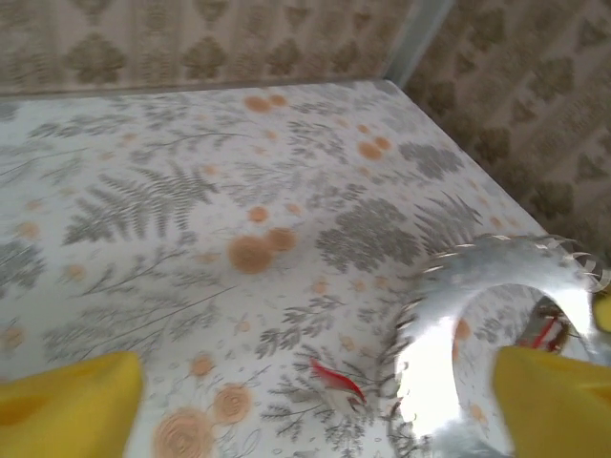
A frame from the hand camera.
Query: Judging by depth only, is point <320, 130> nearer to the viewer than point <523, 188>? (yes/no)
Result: Yes.
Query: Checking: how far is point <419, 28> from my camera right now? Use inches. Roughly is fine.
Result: 28 inches.
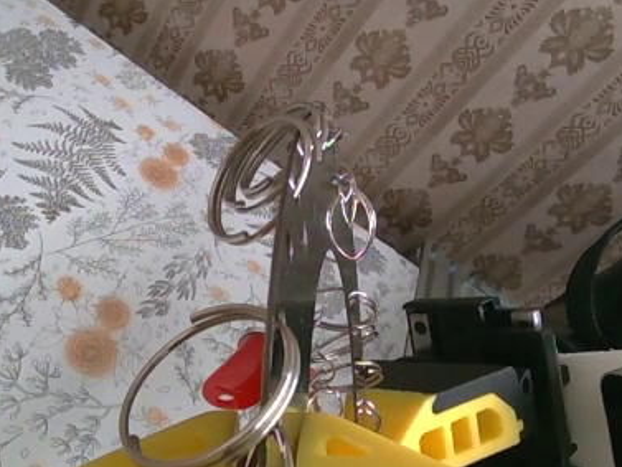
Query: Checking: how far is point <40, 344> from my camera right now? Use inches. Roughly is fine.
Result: 18 inches.
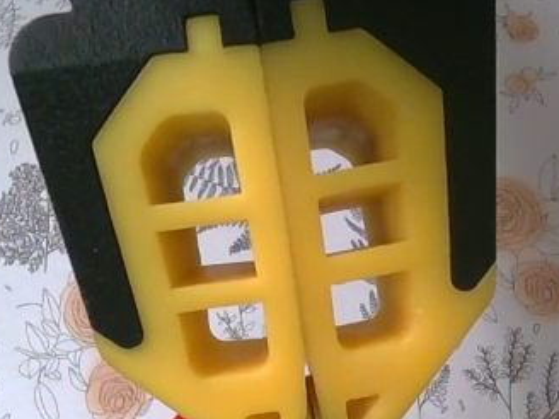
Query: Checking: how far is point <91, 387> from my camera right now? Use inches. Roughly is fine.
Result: 12 inches.
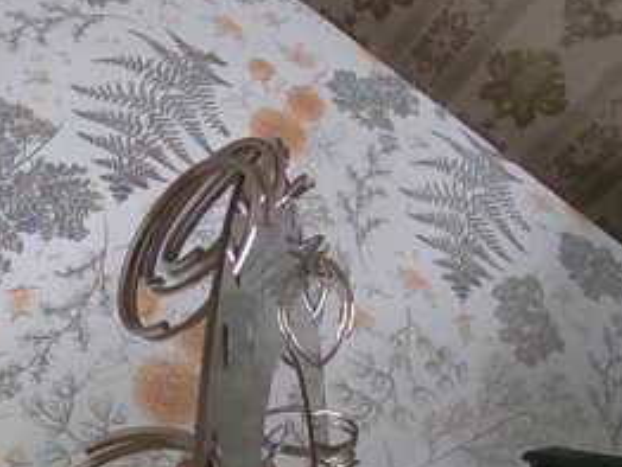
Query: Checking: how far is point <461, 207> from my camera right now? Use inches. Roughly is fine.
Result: 26 inches.
